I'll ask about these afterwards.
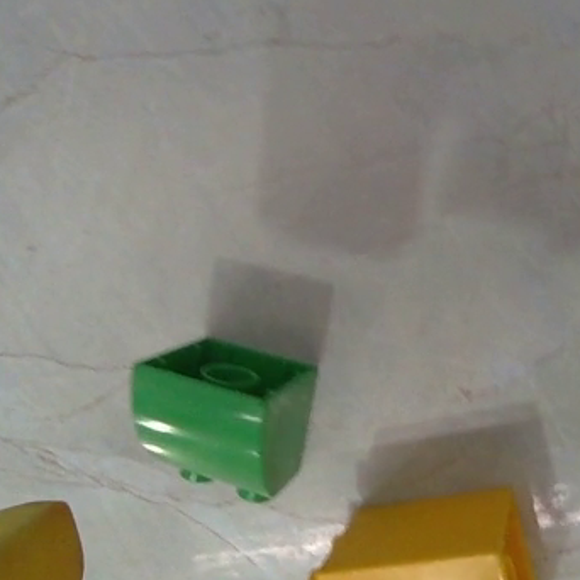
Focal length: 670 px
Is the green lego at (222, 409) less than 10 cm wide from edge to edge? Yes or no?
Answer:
yes
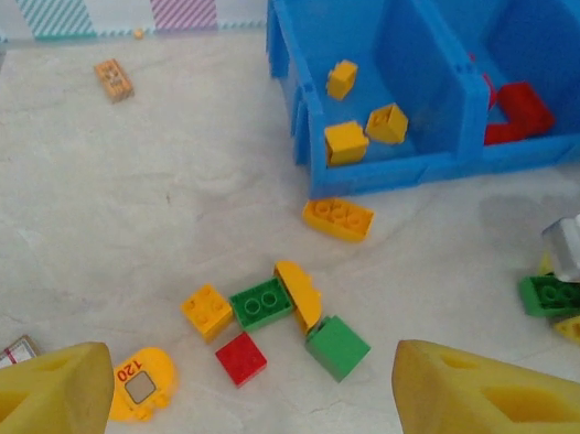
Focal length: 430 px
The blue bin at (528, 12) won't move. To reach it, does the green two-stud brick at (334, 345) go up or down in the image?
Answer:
up
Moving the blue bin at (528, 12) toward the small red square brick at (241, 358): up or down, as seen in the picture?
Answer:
down
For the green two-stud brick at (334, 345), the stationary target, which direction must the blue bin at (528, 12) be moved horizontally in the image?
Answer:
left
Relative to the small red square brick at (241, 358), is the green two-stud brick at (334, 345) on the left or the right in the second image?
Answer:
right
